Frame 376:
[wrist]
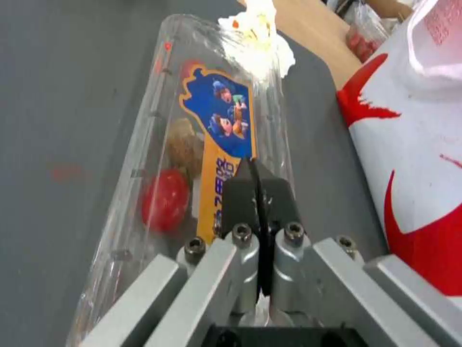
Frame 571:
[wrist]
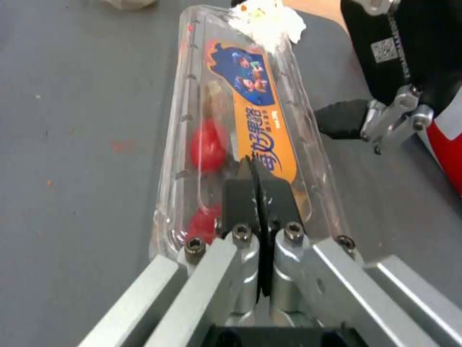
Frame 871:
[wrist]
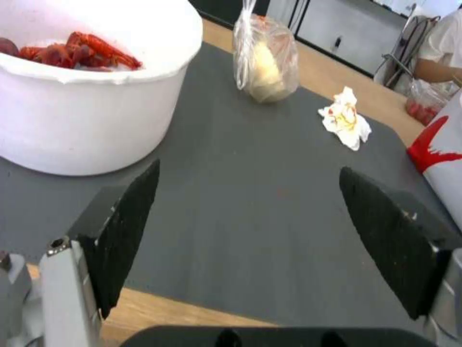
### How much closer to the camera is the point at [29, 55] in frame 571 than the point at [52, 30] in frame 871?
10.0 cm

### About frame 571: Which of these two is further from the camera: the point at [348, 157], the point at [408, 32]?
the point at [348, 157]

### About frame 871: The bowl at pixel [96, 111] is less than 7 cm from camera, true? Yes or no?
no

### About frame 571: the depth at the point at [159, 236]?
13.8 cm

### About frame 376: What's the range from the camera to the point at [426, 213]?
22.6 cm

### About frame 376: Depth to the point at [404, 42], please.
27.0 cm

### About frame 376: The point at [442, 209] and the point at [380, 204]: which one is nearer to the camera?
the point at [442, 209]

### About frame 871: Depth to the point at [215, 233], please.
22.2 cm

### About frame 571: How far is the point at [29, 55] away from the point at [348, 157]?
27.9 cm

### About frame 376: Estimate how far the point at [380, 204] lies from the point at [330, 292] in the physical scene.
25.5 cm

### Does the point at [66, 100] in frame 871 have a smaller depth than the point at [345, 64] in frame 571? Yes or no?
yes

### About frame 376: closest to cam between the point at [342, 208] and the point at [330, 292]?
the point at [330, 292]

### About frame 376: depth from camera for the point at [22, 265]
11.1 cm

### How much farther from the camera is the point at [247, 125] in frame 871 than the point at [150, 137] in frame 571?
17.4 cm

